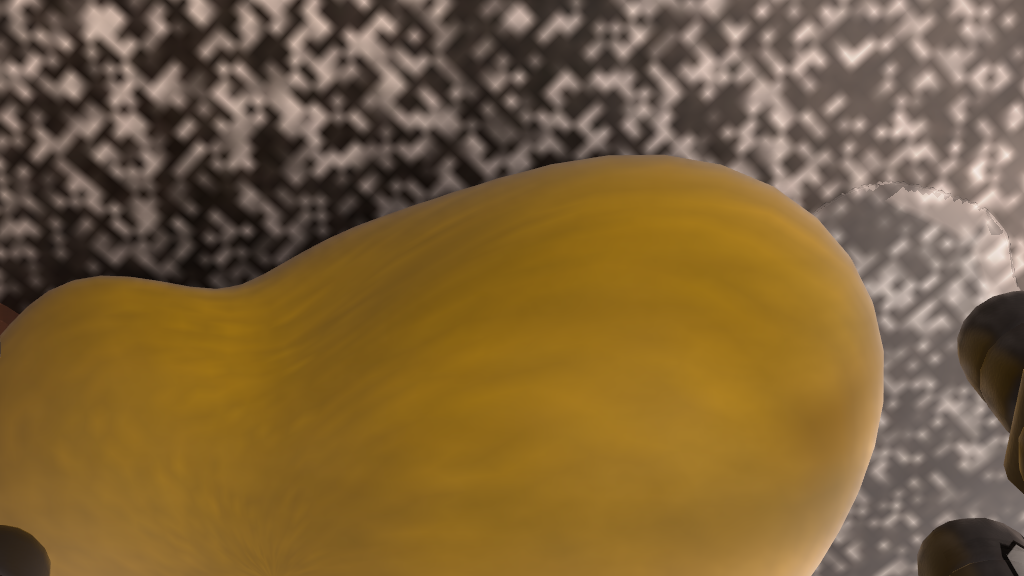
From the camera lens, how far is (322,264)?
15.3cm

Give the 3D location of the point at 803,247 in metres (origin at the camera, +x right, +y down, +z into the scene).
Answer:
(0.044, -0.006, 0.137)

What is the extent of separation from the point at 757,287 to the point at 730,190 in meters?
0.015

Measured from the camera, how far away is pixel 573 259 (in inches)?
5.30

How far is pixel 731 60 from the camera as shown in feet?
0.558

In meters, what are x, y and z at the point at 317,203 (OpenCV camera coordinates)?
(-0.038, -0.016, 0.178)

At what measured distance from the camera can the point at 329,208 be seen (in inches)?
7.01

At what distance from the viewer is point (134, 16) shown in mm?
165

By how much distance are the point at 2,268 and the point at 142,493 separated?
58 millimetres

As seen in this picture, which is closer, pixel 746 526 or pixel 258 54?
pixel 746 526

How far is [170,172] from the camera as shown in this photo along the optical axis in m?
0.175

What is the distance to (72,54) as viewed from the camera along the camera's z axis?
6.59 inches

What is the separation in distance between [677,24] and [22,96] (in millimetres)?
122

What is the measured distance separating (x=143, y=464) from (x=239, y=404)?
22mm

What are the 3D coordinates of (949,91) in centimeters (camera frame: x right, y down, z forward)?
(8.3, -3.7, 17.3)

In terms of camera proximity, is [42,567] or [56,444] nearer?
[42,567]

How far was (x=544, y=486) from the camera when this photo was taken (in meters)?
0.142

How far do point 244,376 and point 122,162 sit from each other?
0.175ft

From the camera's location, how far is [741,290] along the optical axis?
0.134 m

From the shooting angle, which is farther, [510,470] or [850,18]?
[850,18]
